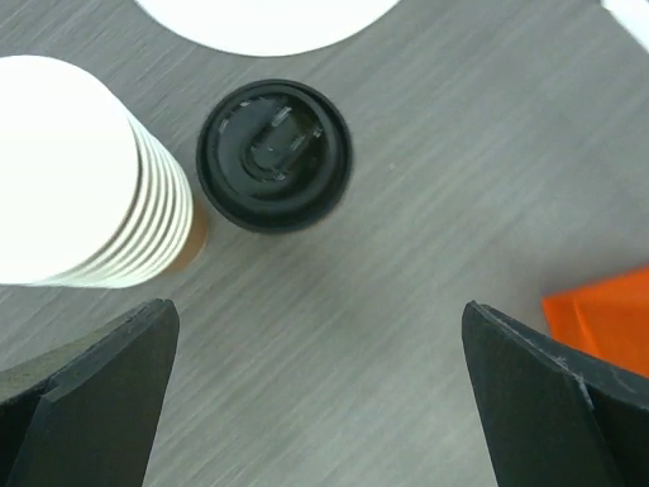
Compare the depth of the point at 433,337 and the point at 61,233. Which is farther?
=> point at 433,337
between the point at 273,215 and the point at 330,357 which is further from camera
=> point at 330,357
Along the viewing direction, how far away is the point at 457,5, in mm? No need to be exact. Number only.
=> 386
